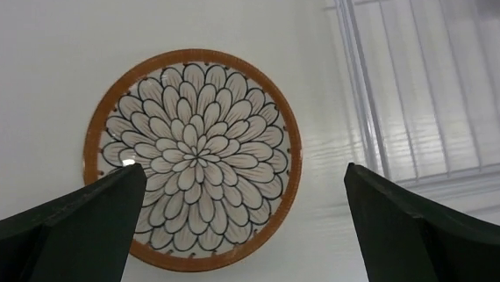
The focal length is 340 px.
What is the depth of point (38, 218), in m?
0.086
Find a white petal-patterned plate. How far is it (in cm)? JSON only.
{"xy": [209, 128], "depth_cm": 34.8}
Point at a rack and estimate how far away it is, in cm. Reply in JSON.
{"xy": [437, 25], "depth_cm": 36.1}
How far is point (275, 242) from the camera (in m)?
0.338
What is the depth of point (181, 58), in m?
0.333
